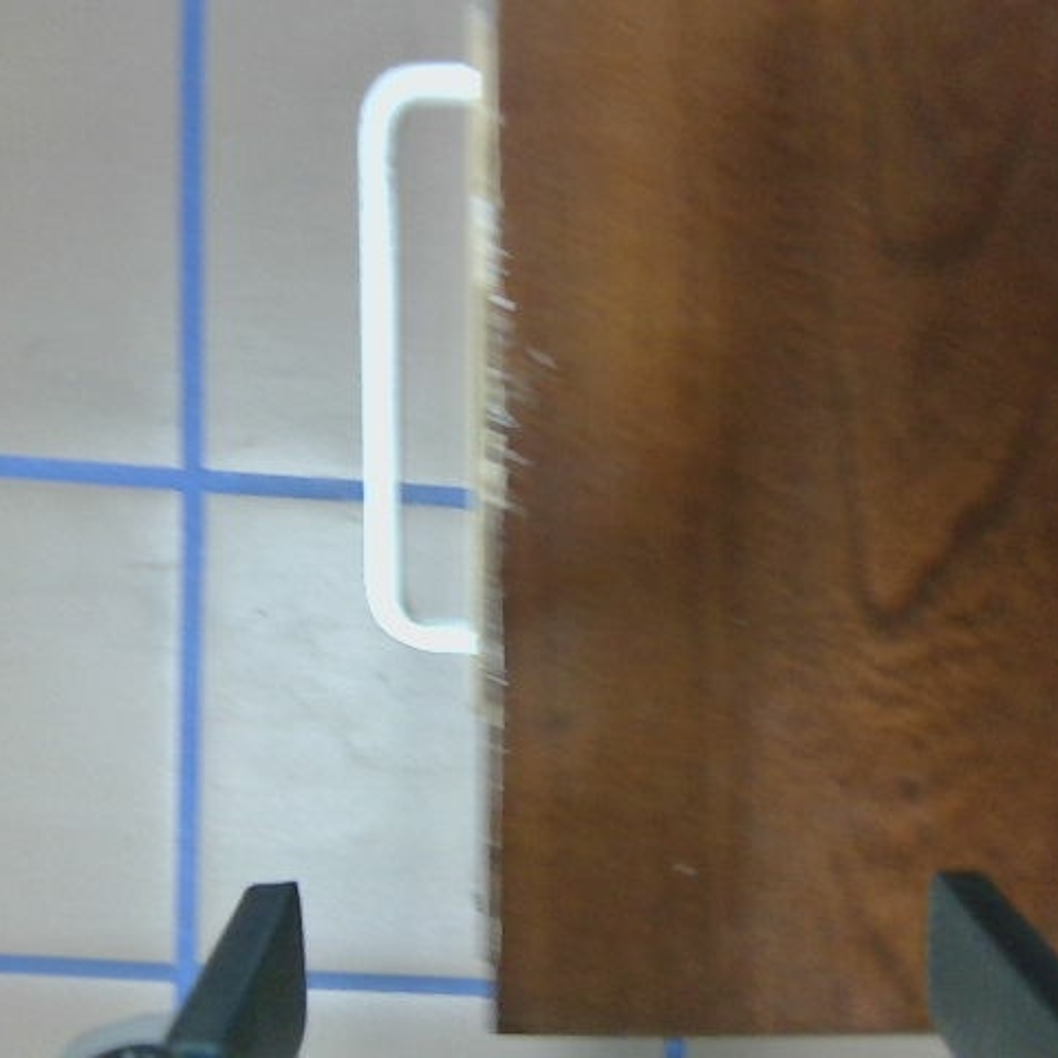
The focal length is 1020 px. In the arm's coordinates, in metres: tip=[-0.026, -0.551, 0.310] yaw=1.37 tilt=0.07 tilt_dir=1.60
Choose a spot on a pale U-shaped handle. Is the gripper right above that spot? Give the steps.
Pale U-shaped handle: at (389, 355)
Where the gripper would land: (516, 591)
Gap right in the picture ~ -0.055 m
Gap up in the picture ~ 0.109 m
Picture right, in the arm's axes = (cos(yaw), sin(yaw)) = (cos(1.37), sin(1.37)) = (0.199, 0.980)
Picture up, in the arm's axes = (-sin(yaw), cos(yaw)) = (-0.980, 0.199)
Move = gap right * picture right + gap up * picture up = -0.055 * (0.199, 0.980) + 0.109 * (-0.980, 0.199) = (-0.118, -0.032) m
Goal = tip + move = (-0.026, -0.551) + (-0.118, -0.032) = (-0.144, -0.583) m
Distance to move = sqrt((-0.118)**2 + (-0.032)**2) = 0.122 m
Lined up (within 0.02 m)? 0.122 >= 0.02, so no
